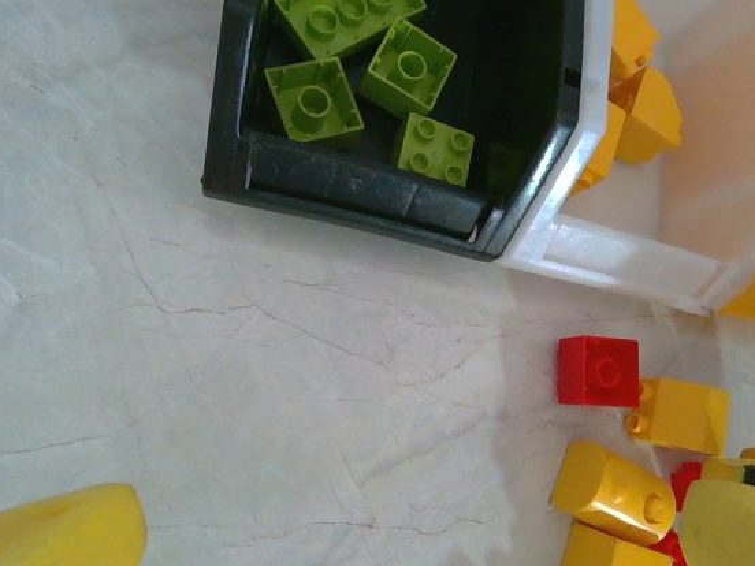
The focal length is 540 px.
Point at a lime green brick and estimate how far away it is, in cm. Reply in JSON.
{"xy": [434, 149], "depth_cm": 23.2}
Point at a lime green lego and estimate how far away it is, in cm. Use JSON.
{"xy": [409, 67], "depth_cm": 23.6}
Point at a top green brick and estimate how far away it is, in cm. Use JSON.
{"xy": [330, 15], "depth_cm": 22.9}
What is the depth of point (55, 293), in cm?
19.6
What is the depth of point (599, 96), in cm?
19.2
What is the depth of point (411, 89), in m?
0.23
